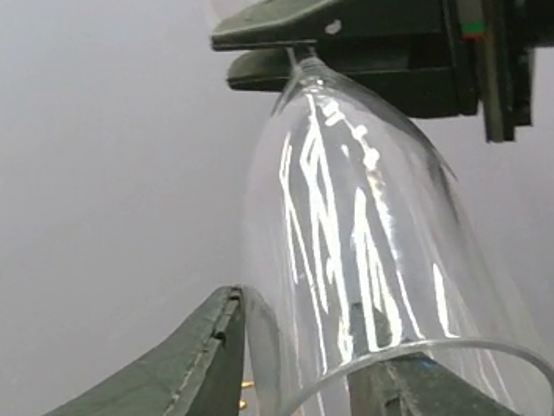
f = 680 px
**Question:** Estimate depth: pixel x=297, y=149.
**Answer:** approximately 16.2 cm

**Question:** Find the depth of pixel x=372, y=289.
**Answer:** approximately 12.7 cm

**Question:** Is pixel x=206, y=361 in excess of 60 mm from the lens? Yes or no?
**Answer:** yes

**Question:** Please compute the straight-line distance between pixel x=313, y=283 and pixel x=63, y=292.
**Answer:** approximately 58.5 cm

